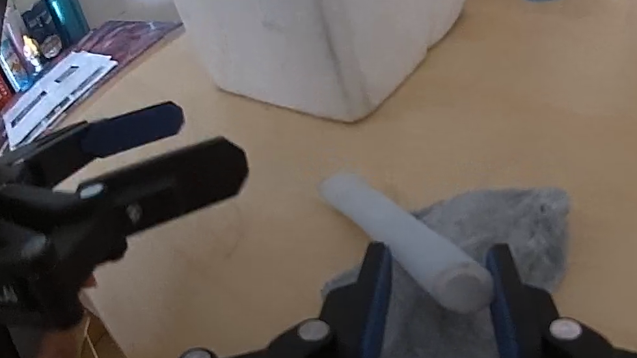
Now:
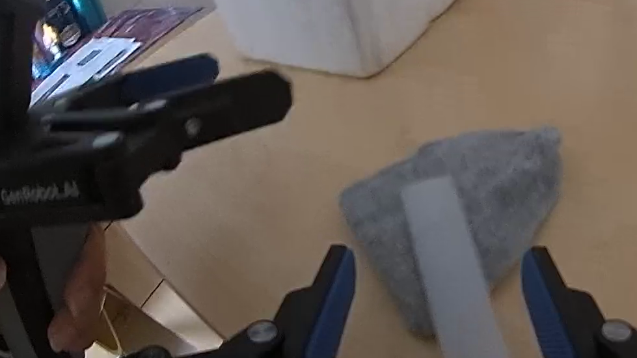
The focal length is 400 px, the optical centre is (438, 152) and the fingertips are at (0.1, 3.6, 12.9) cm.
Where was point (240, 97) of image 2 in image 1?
[185, 176]
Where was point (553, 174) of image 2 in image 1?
[559, 249]
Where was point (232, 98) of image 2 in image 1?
[176, 178]
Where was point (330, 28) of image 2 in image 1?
[309, 64]
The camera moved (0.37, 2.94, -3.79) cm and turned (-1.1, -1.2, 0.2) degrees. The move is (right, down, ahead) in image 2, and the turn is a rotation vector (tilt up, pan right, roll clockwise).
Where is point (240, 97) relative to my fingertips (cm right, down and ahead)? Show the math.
Same point in image 1: (185, 176)
Lens distortion: too large to triangulate
Estimated depth ≈ 11.3 cm
Right of the camera ≈ -6.2 cm
Down from the camera ≈ -1.7 cm
From the fingertips = (right, down, depth) − fingertips = (-6.2, -1.7, 11.3) − (0.1, 3.6, 12.9) = (-6.3, -5.3, -1.6) cm
Between the fingers? no
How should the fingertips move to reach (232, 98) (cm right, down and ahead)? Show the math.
Same point in image 1: (176, 178)
Lens distortion: too large to triangulate
Estimated depth ≈ 11.0 cm
Right of the camera ≈ -6.3 cm
Down from the camera ≈ -1.6 cm
From the fingertips = (right, down, depth) − fingertips = (-6.3, -1.6, 11.0) − (0.1, 3.6, 12.9) = (-6.4, -5.2, -1.9) cm
Between the fingers? no
